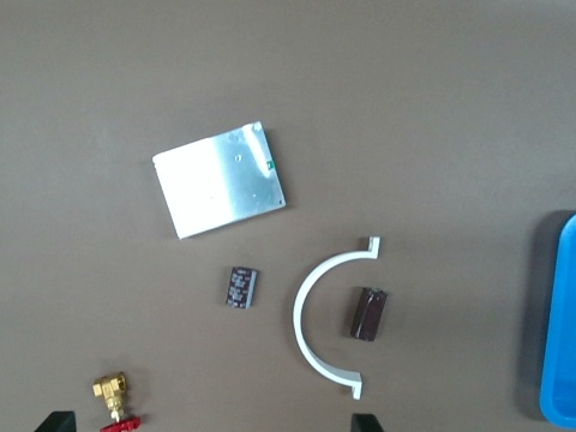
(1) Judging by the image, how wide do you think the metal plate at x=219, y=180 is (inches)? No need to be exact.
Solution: around 5 inches
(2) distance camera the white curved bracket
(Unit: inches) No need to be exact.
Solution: around 23 inches
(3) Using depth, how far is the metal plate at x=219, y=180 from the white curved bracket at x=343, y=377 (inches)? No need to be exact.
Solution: around 11 inches
